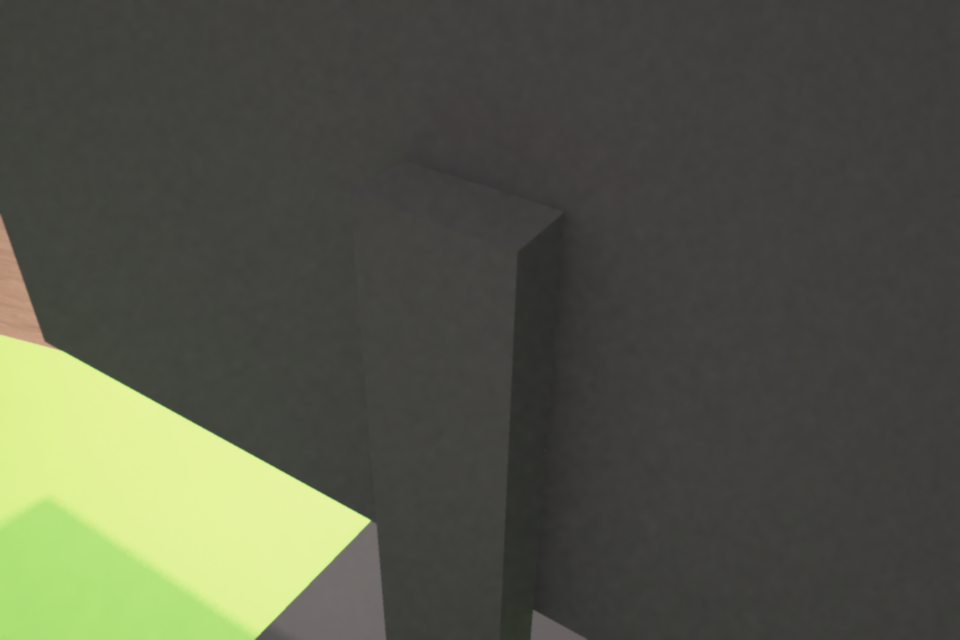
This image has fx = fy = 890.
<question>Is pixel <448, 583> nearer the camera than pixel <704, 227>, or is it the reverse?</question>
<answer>Pixel <704, 227></answer>
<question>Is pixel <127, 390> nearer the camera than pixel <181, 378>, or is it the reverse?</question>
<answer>Pixel <181, 378></answer>
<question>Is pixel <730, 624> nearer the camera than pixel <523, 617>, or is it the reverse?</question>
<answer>Pixel <730, 624></answer>
